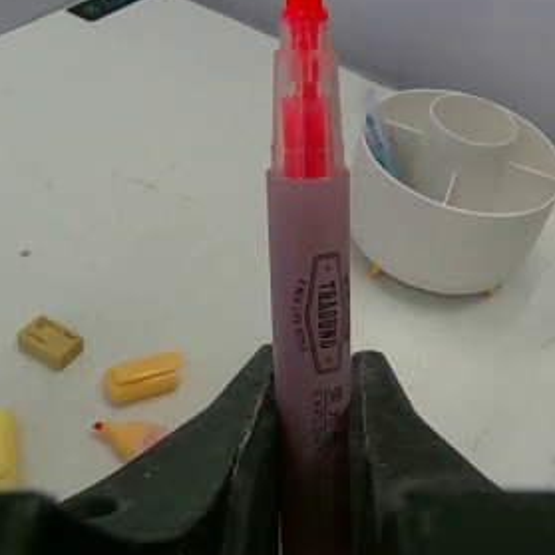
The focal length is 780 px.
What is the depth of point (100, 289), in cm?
52.0
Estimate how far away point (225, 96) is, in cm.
71.2
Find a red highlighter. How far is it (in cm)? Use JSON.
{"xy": [309, 253], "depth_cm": 10.3}
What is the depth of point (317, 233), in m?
0.10
